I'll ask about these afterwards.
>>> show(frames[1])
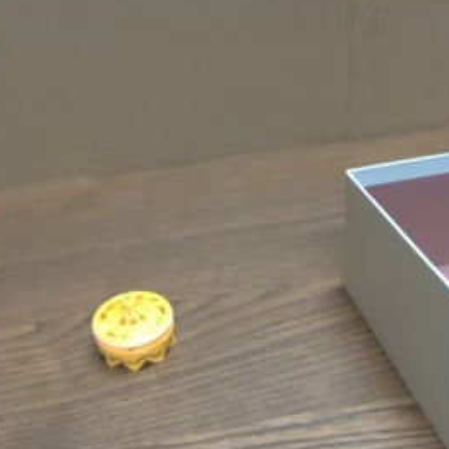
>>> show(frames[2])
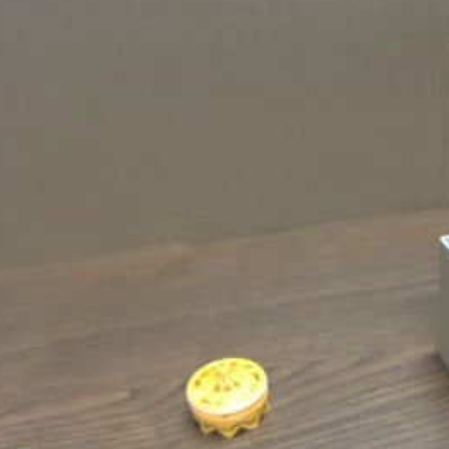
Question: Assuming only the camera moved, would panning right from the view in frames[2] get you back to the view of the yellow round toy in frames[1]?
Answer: yes

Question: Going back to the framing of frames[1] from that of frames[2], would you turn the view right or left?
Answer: right

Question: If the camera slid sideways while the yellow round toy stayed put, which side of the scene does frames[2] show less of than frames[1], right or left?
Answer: right

